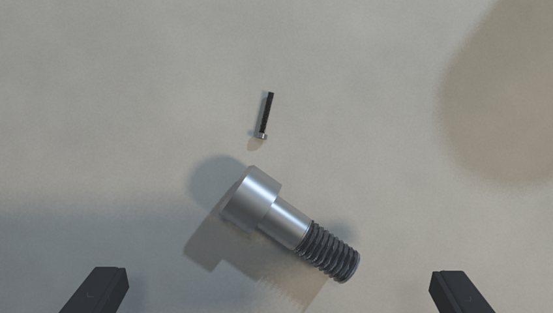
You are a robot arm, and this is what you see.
[request] Tell me how far into the scene the bolt @ <286, 224> sits, measured from the camera. Measure in cm. Tell me briefly.
[reply] Maybe 14.1 centimeters.
[request] is point <488, 253> closer than 20 centimeters to the camera
[reply] Yes
[request] What is the direct line distance between point <201, 286> and the bolt @ <286, 224>? Measure in cm. Tell me briefly.
[reply] roughly 5.2 centimeters
[request] So how far away from us is point <135, 150> in this picture? Measure in cm. Tell me briefly.
[reply] 15.7 centimeters or so.
